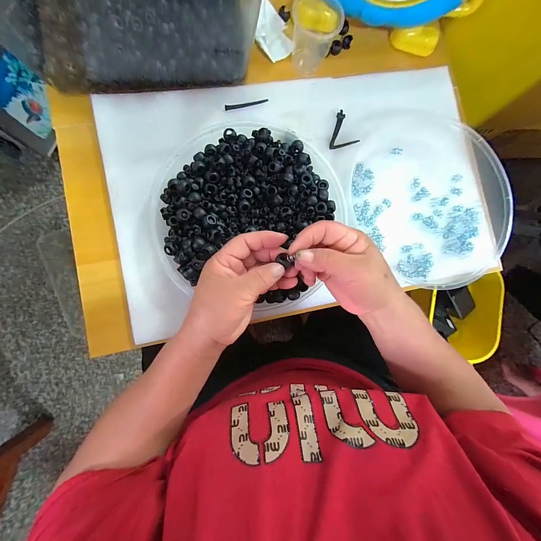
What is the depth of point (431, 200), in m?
0.324
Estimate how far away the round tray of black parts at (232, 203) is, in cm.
31.1
